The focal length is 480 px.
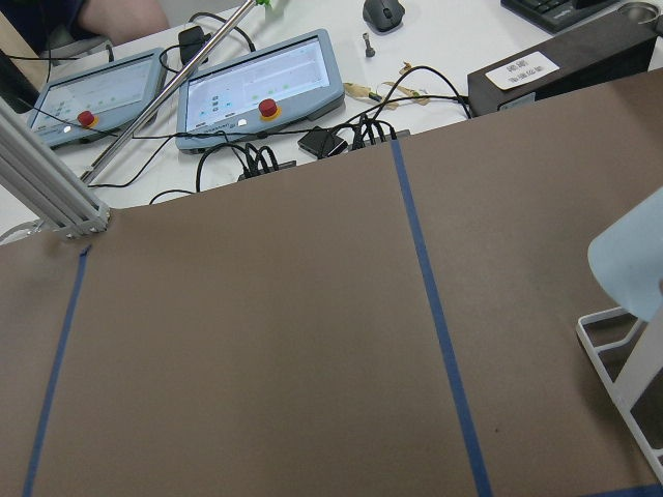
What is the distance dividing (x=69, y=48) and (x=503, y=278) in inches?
54.98

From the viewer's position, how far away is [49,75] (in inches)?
44.20

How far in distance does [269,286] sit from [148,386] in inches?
5.92

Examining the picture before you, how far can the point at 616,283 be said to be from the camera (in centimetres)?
29.7

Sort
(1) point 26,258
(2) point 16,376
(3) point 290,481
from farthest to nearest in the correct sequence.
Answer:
(1) point 26,258 → (2) point 16,376 → (3) point 290,481

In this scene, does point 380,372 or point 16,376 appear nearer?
point 380,372

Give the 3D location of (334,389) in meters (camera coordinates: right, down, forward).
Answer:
(0.001, 0.123, 0.412)

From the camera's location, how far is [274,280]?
0.497 meters

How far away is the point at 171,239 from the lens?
56.9 cm

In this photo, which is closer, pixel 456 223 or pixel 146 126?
pixel 456 223

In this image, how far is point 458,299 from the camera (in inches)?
16.94

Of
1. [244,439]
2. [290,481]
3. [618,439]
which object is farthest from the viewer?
[244,439]

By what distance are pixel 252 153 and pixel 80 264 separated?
0.985 ft

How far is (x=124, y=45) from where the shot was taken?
1.137 m

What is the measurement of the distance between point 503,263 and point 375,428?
18.7 centimetres

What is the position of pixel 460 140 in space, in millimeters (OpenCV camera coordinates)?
(144, -120, 540)

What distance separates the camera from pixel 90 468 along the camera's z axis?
0.429 m

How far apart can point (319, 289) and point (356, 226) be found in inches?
3.23

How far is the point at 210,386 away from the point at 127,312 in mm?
147

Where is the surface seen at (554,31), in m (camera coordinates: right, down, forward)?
(0.354, -0.344, 0.762)

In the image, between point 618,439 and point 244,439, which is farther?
point 244,439

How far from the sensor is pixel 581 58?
0.619 metres

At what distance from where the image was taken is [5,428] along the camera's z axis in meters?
0.476
